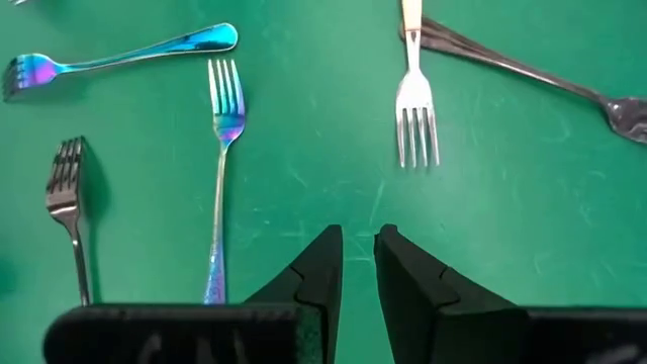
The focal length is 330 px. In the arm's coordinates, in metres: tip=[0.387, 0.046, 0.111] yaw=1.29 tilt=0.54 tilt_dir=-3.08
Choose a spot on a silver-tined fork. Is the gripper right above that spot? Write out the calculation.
Silver-tined fork: pixel (414, 101)
Going straight down, the gripper lands at: (377, 235)
Error right in the picture ≈ 0.026 m
Error up in the picture ≈ 0.089 m
Picture right, in the arm's axes = (cos(yaw), sin(yaw)) = (cos(1.29), sin(1.29)) = (0.277, 0.961)
Picture up, in the arm's axes = (-sin(yaw), cos(yaw)) = (-0.961, 0.277)
Move = error right · picture right + error up · picture up = 0.026 · (0.277, 0.961) + 0.089 · (-0.961, 0.277) = (-0.078, 0.050) m
Goal = tip + move = (0.387, 0.046) + (-0.078, 0.050) = (0.309, 0.096) m
Distance to move = √((-0.078)² + 0.050²) = 0.093 m
Lined up (within 0.02 m)? 0.093 ≥ 0.02, so no
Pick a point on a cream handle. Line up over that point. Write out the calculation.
Cream handle: pixel (414, 18)
Going straight down, the gripper lands at: (377, 235)
Error right in the picture ≈ 0.027 m
Error up in the picture ≈ 0.143 m
Picture right, in the arm's axes = (cos(yaw), sin(yaw)) = (cos(1.29), sin(1.29)) = (0.277, 0.961)
Picture up, in the arm's axes = (-sin(yaw), cos(yaw)) = (-0.961, 0.277)
Move = error right · picture right + error up · picture up = 0.027 · (0.277, 0.961) + 0.143 · (-0.961, 0.277) = (-0.130, 0.066) m
Goal = tip + move = (0.387, 0.046) + (-0.130, 0.066) = (0.257, 0.112) m
Distance to move = √((-0.130)² + 0.066²) = 0.146 m
Already lined up (within 0.02 m)? 0.146 ≥ 0.02, so no
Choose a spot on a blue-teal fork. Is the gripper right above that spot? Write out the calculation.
Blue-teal fork: pixel (227, 104)
Going straight down, the gripper lands at: (377, 235)
Error right in the picture ≈ -0.104 m
Error up in the picture ≈ 0.092 m
Picture right, in the arm's axes = (cos(yaw), sin(yaw)) = (cos(1.29), sin(1.29)) = (0.277, 0.961)
Picture up, in the arm's axes = (-sin(yaw), cos(yaw)) = (-0.961, 0.277)
Move = error right · picture right + error up · picture up = -0.104 · (0.277, 0.961) + 0.092 · (-0.961, 0.277) = (-0.117, -0.074) m
Goal = tip + move = (0.387, 0.046) + (-0.117, -0.074) = (0.270, -0.028) m
Distance to move = √((-0.117)² + (-0.074)²) = 0.138 m
Lined up (within 0.02 m)? 0.138 ≥ 0.02, so no
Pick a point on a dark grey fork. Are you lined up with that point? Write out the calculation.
Dark grey fork: pixel (62, 193)
Going straight down, the gripper lands at: (377, 235)
Error right in the picture ≈ -0.223 m
Error up in the picture ≈ 0.028 m
Picture right, in the arm's axes = (cos(yaw), sin(yaw)) = (cos(1.29), sin(1.29)) = (0.277, 0.961)
Picture up, in the arm's axes = (-sin(yaw), cos(yaw)) = (-0.961, 0.277)
Move = error right · picture right + error up · picture up = -0.223 · (0.277, 0.961) + 0.028 · (-0.961, 0.277) = (-0.089, -0.207) m
Goal = tip + move = (0.387, 0.046) + (-0.089, -0.207) = (0.298, -0.161) m
Distance to move = √((-0.089)² + (-0.207)²) = 0.225 m
Lined up (within 0.02 m)? 0.225 ≥ 0.02, so no
